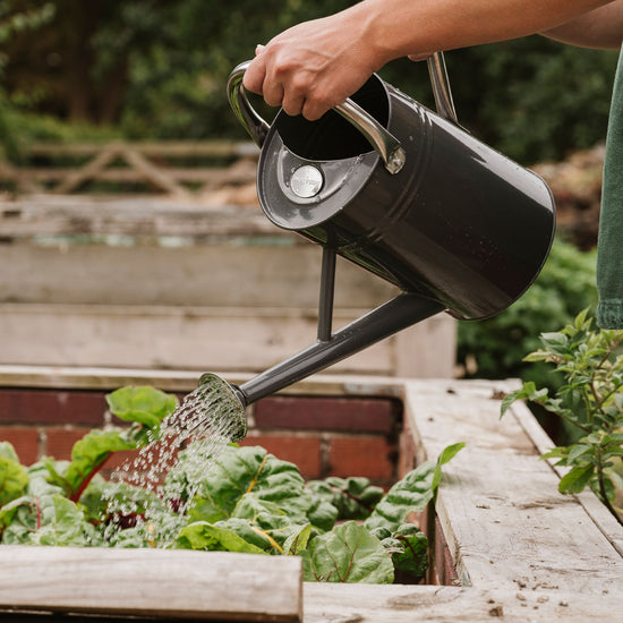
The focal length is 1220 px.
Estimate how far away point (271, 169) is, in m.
1.195
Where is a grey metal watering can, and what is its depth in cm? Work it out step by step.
Position in the image: (397, 213)
Edge pixels: (257, 189), (549, 237)
Apparent span = √((549 − 257)² + (237 − 189)²) = 296 px
Real span ≈ 28.1 cm
Distance from the camera = focal length × real span / apparent span = 1220 × 28.1 / 296 = 115.8 cm
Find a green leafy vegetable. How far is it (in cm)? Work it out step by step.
Position in the image: (410, 493)
Edge pixels: (370, 529), (463, 443)
Apparent span = √((463 − 370)² + (529 − 443)²) = 127 px
Real span ≈ 13.6 cm
Distance from the camera = focal length × real span / apparent span = 1220 × 13.6 / 127 = 130.6 cm
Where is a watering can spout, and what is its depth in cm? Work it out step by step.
Position in the image: (319, 356)
Edge pixels: (206, 412), (431, 299)
Apparent span = √((431 − 206)² + (412 − 299)²) = 252 px
Real span ≈ 23.9 cm
Distance from the camera = focal length × real span / apparent span = 1220 × 23.9 / 252 = 115.7 cm
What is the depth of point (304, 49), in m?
1.036
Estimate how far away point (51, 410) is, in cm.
169.5
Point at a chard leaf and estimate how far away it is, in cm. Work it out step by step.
Position in the image: (258, 483)
Edge pixels: (202, 479), (336, 511)
Apparent span = √((336 − 202)² + (511 − 479)²) = 138 px
Real span ≈ 15.5 cm
Distance from the camera = focal length × real span / apparent span = 1220 × 15.5 / 138 = 137.0 cm
